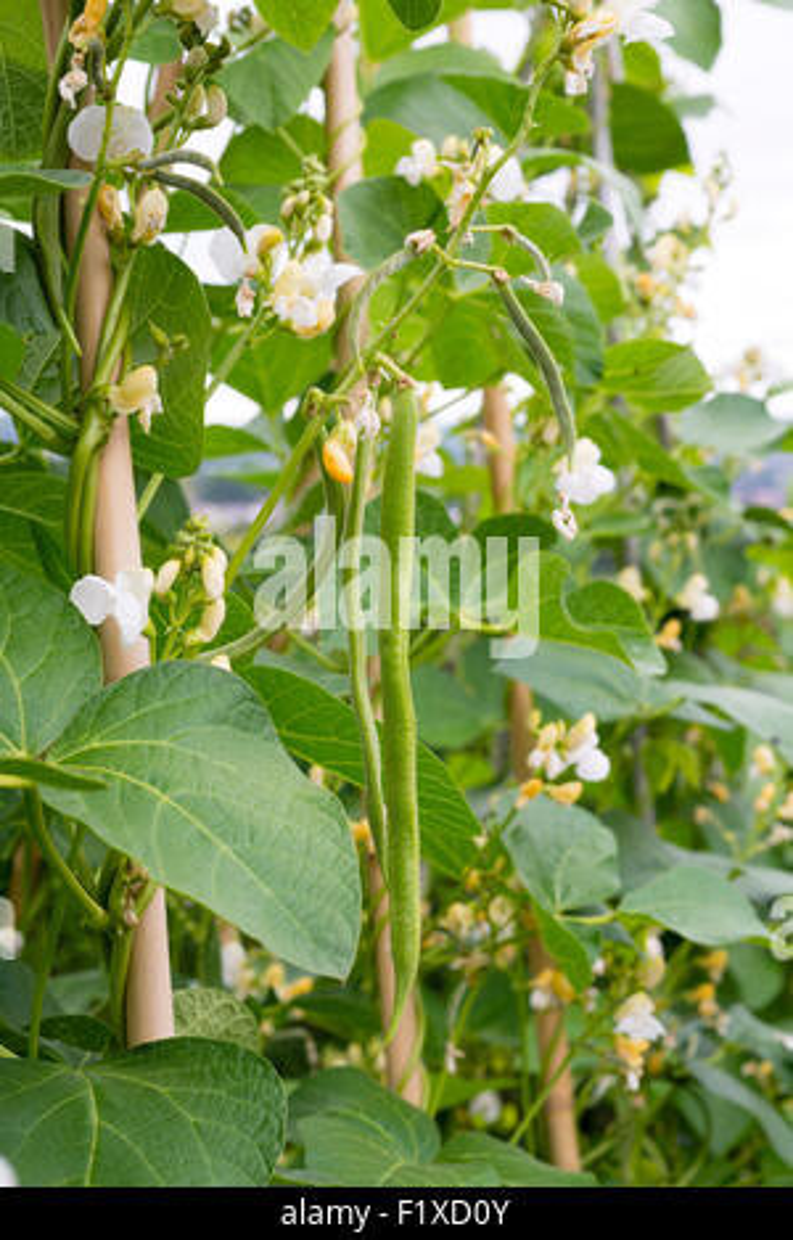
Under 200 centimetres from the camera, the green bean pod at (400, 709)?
yep
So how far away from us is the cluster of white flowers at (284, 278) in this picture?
70.9 centimetres
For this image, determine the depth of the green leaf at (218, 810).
62.2 centimetres
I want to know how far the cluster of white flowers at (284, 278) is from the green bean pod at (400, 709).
16.5 centimetres
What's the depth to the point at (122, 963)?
70.0 centimetres
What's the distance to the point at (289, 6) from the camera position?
77.0 centimetres
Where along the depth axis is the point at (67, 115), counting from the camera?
69.9 centimetres
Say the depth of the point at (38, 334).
76.0 centimetres
